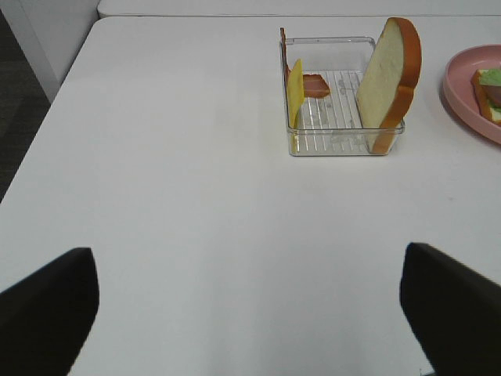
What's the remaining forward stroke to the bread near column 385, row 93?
13.2 inches

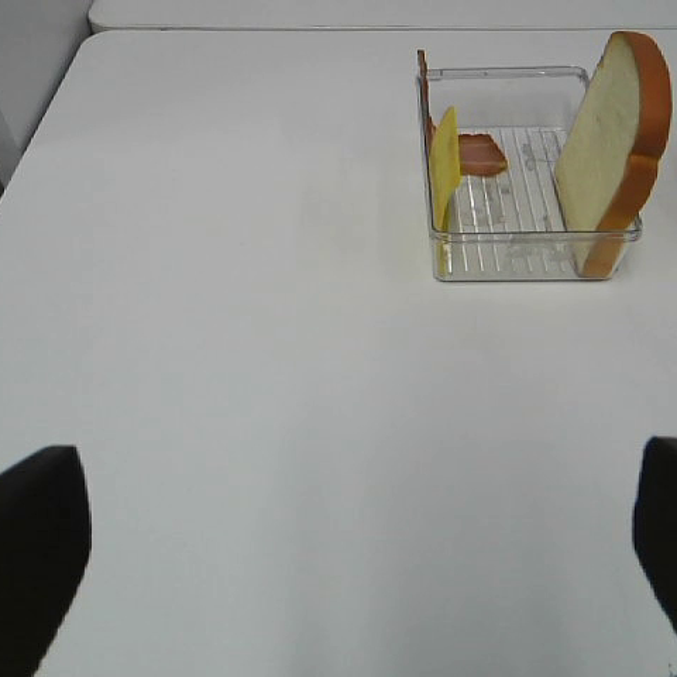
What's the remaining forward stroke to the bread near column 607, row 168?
13.2 inches

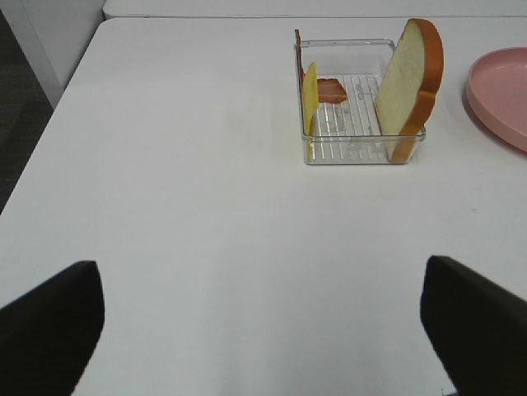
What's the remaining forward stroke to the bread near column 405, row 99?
13.2 inches

